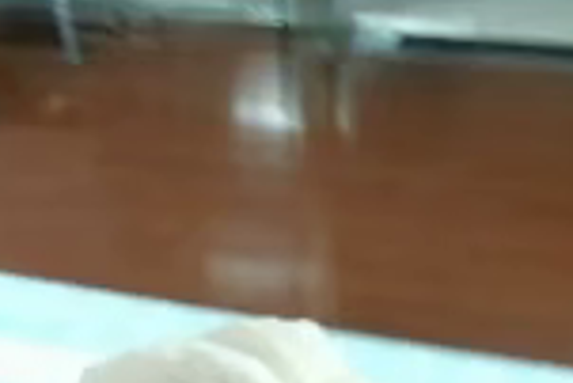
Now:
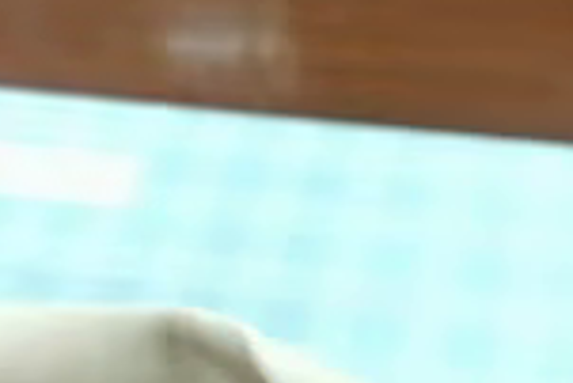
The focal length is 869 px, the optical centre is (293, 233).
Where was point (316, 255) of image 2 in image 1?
out of view
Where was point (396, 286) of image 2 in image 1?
out of view
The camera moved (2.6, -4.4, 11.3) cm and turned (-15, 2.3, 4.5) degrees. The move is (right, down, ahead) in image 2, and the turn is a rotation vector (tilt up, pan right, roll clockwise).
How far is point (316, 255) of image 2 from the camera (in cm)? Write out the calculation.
In image 1: out of view, so can't triangulate
Depth ≈ 78.0 cm
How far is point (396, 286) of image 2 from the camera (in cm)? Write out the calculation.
In image 1: out of view, so can't triangulate
Depth ≈ 75.4 cm
